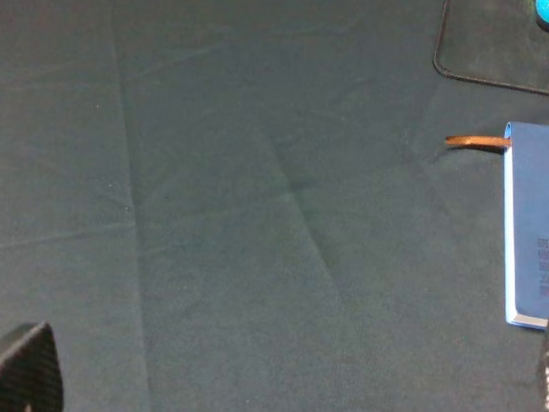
**Question:** What's the camera depth reading for pixel (59, 192)? Roughly is fine. Don't use digits.
**Answer:** forty-two centimetres

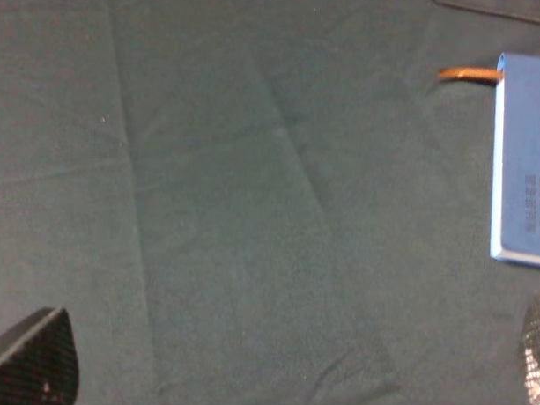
**Question:** What's the camera depth reading for pixel (205, 123)? Roughly is fine. Don't use digits.
**Answer:** thirty-nine centimetres

